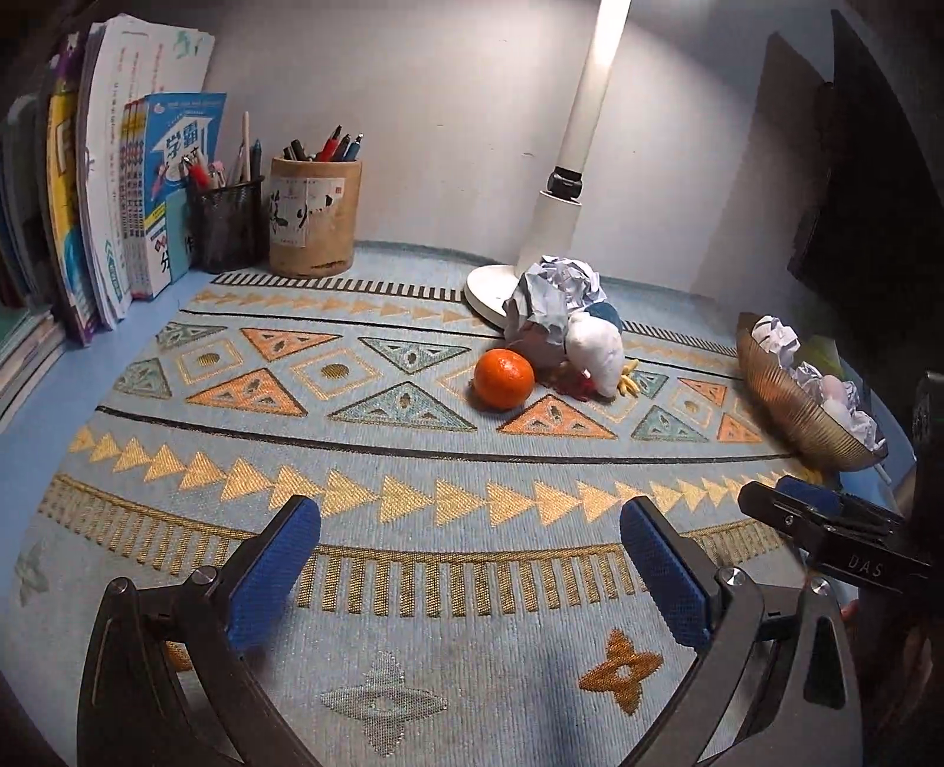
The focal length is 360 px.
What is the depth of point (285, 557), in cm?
8.3
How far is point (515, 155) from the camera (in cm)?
34.5
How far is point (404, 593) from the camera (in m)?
0.13
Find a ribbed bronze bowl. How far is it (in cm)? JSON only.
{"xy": [761, 379], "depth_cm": 27.1}
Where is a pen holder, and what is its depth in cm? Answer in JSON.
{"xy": [312, 198], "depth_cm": 27.8}
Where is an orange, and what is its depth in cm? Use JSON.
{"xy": [502, 382], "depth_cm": 21.8}
